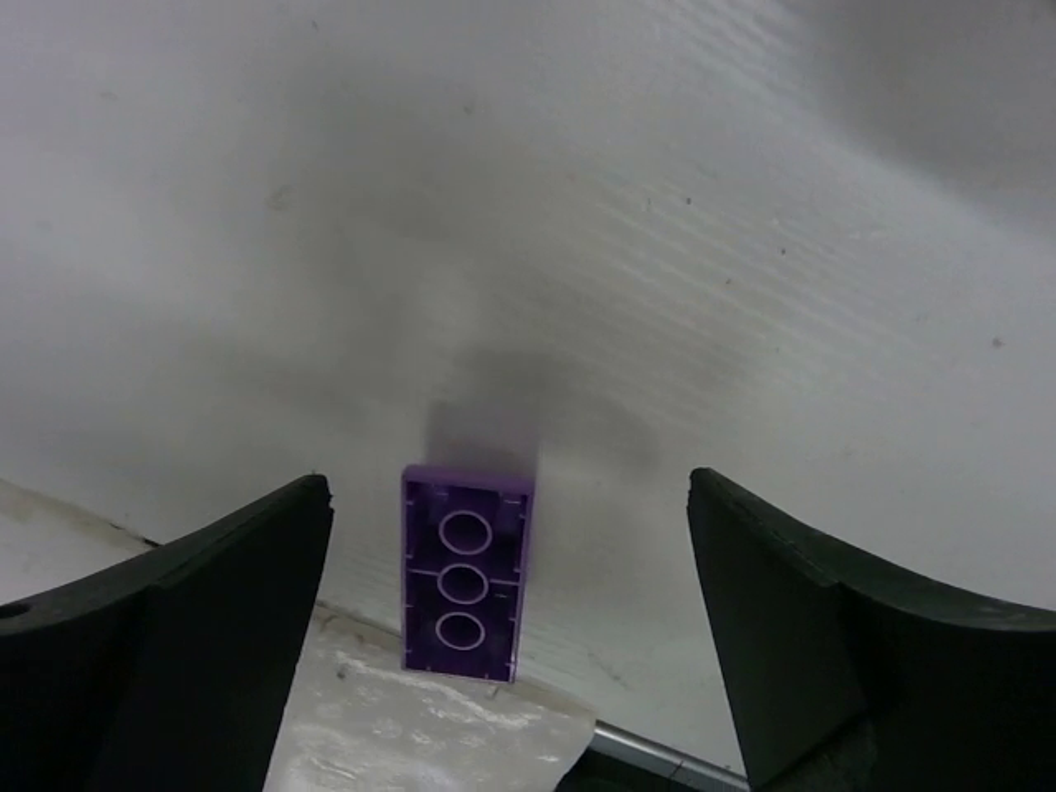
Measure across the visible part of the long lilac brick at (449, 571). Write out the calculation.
Physical size ≈ 3.1 cm
Endpoints: (402, 567), (524, 579)
Apparent size = √((524 − 402)² + (579 − 567)²) = 123 px
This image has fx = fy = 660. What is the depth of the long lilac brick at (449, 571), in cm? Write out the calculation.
Depth = focal length × physical size / apparent size = 660 × 3.1 / 123 = 16.6 cm
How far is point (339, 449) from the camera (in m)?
0.173
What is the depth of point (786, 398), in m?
0.157
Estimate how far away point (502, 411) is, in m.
0.164
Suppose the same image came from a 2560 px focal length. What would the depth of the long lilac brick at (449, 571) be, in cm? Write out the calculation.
Depth = focal length × physical size / apparent size = 2560 × 3.1 / 123 = 64.5 cm
